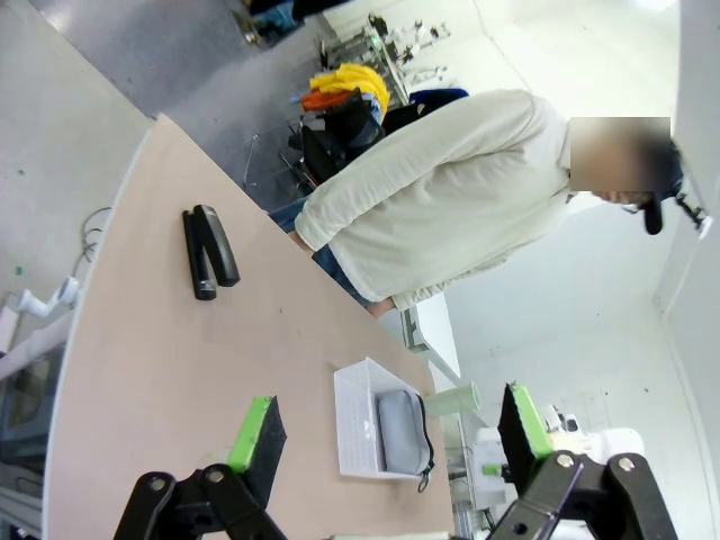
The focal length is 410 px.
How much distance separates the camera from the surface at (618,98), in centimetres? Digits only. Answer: 257.1
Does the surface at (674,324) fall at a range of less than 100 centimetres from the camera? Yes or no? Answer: No
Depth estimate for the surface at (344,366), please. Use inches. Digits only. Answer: 31.6
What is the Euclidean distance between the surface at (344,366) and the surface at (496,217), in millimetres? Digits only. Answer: 456
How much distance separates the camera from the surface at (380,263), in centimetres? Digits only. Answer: 95.1
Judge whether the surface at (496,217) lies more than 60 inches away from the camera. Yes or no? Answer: No
